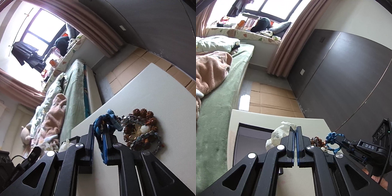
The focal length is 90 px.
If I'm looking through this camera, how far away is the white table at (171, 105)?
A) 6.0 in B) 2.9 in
A)
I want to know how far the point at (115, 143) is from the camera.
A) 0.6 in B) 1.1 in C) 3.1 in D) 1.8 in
C)
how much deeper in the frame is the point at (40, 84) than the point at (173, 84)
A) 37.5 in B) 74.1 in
B)
